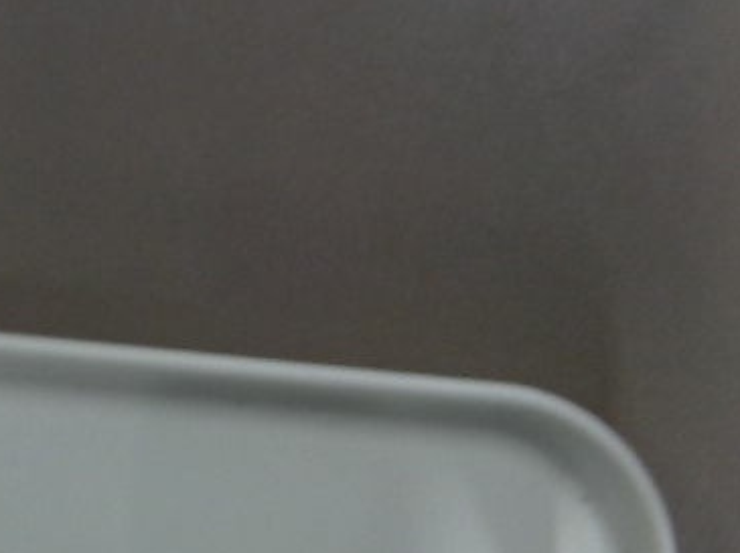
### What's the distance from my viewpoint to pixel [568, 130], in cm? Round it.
19

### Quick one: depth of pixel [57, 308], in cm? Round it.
19

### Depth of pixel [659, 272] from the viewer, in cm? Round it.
19

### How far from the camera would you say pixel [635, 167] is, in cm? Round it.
19

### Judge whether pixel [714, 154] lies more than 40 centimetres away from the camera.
no

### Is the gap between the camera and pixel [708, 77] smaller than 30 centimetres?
yes

